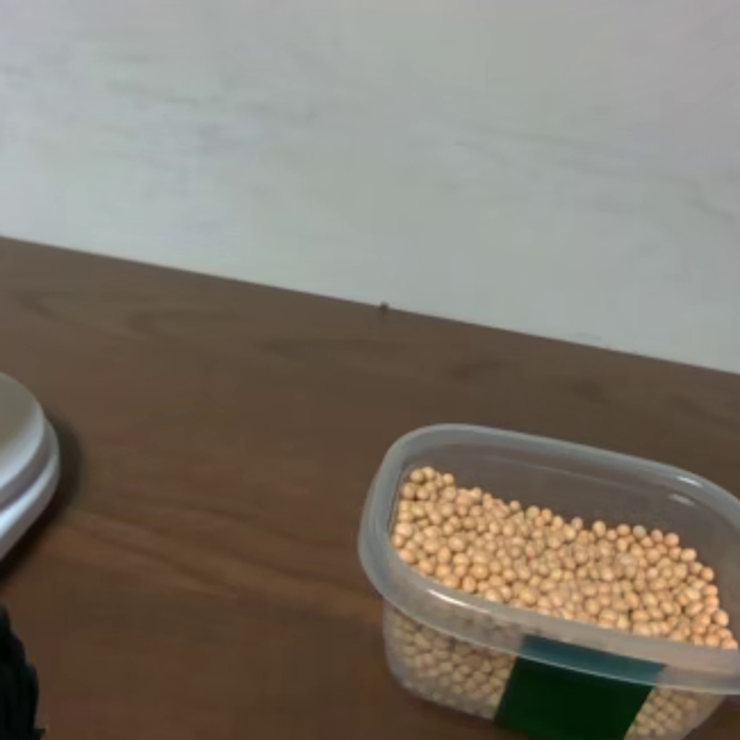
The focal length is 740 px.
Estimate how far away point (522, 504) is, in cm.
33.0
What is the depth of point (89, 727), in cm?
26.4
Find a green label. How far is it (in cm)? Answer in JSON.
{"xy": [572, 706], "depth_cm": 26.3}
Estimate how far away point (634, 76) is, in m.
0.513
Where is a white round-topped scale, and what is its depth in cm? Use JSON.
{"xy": [5, 451], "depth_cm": 33.2}
